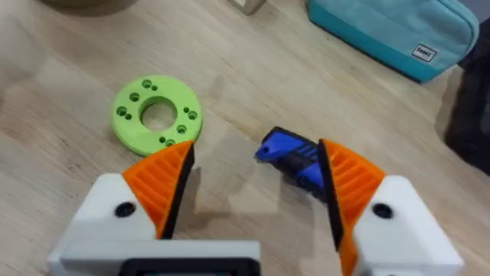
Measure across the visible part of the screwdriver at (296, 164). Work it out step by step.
Actual span ≈ 4.9 cm
Edges: (288, 178), (312, 141)
Apparent span = sqrt((312 - 288)^2 + (178 - 141)^2) = 44 px
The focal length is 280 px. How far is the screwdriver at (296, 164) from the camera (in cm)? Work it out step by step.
Distance = focal length * actual span / apparent span = 280 * 4.9 / 44 = 31.2 cm
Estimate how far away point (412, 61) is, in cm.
39.8
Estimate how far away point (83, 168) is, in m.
0.27
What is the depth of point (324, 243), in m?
0.32
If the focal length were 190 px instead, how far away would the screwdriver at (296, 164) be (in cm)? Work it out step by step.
Distance = focal length * actual span / apparent span = 190 * 4.9 / 44 = 21.2 cm
